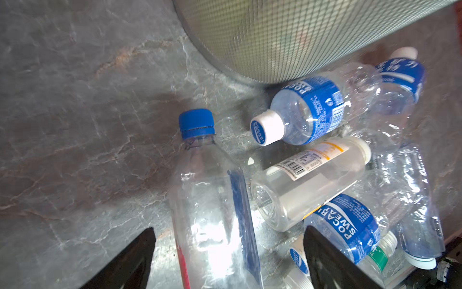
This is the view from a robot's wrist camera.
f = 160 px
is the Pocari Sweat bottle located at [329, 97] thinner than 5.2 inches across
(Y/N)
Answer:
Y.
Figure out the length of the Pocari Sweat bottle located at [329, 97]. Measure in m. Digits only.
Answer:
0.16
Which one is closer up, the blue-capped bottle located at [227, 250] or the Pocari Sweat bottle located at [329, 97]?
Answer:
blue-capped bottle
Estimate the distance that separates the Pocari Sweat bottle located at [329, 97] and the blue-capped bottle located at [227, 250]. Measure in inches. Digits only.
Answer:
6
